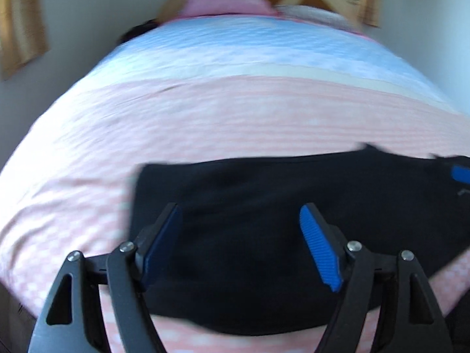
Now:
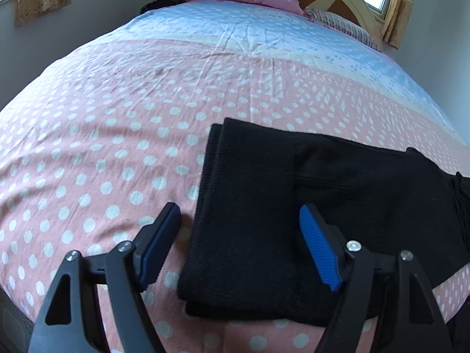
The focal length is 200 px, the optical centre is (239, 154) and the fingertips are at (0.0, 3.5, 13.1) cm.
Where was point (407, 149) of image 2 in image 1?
[359, 146]
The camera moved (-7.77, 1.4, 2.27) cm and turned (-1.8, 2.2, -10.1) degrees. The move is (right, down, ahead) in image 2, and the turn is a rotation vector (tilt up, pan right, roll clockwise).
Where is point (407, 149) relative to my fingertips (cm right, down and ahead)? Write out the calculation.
Same point in image 1: (359, 146)
Lens distortion: too large to triangulate
Depth by eye: about 20.3 cm
Right of the camera: about 23.1 cm
Down from the camera: about -0.7 cm
Offset = (right, down, depth) - fingertips = (23.1, -0.7, 20.3) - (0.0, 3.5, 13.1) = (23.1, -4.2, 7.2) cm
Is that point where the fingertips would close? no
